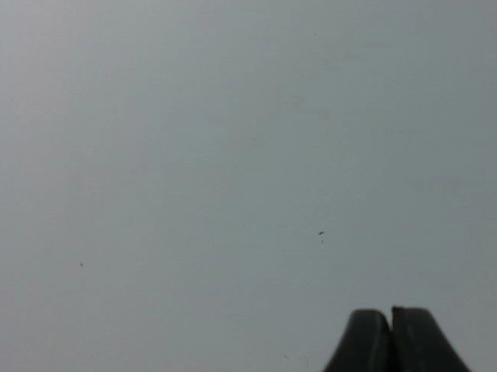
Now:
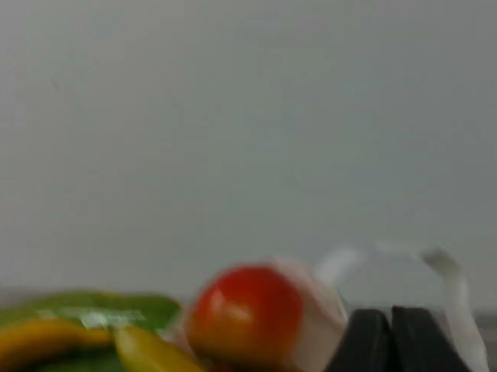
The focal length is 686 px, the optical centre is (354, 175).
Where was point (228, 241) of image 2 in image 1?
out of view
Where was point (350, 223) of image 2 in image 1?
out of view
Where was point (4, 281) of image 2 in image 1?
out of view
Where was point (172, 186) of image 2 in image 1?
out of view
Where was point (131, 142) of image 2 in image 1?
out of view
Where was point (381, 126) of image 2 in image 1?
out of view
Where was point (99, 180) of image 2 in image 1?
out of view
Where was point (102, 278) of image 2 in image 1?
out of view
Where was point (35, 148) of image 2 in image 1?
out of view
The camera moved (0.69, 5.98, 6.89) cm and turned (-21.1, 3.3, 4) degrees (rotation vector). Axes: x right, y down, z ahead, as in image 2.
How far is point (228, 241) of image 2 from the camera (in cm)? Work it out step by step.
Match in image 1: out of view, so can't triangulate
Depth ≈ 57.3 cm
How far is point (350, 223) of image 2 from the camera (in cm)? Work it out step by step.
Match in image 1: out of view, so can't triangulate
Depth ≈ 54.5 cm
